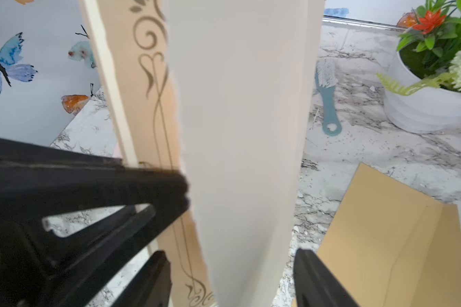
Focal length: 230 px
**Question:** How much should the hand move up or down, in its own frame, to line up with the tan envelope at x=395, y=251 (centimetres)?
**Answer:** down: 17.4 cm

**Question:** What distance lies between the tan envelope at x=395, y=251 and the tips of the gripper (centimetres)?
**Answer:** 31.5 cm

